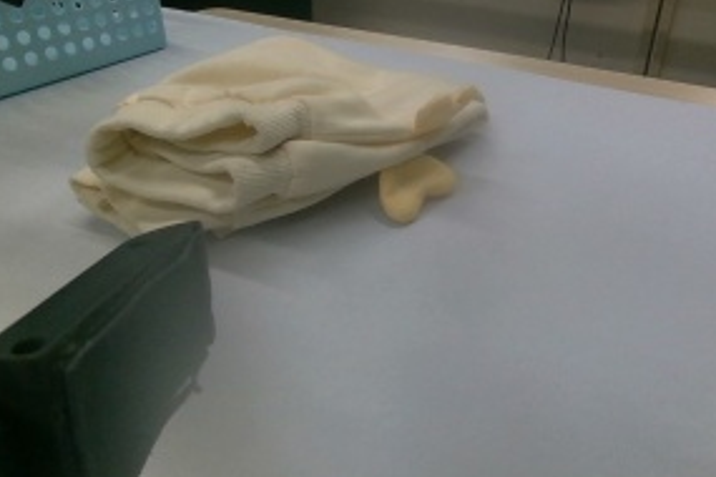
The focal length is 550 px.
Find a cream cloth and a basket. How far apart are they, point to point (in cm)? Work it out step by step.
Cream cloth: pixel (234, 144), depth ≈ 23.0 cm
Basket: pixel (86, 21), depth ≈ 42.9 cm
Offset across the image ≈ 22.1 cm
Depth offset = 42.9 − 23.0 = 19.9 cm
Straight-line distance = √(offset across the image² + depth offset²) = √(22.1² + 19.9²) = 29.7 cm
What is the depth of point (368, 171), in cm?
26.4
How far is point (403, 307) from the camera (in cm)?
21.8
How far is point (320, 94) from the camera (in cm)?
26.5
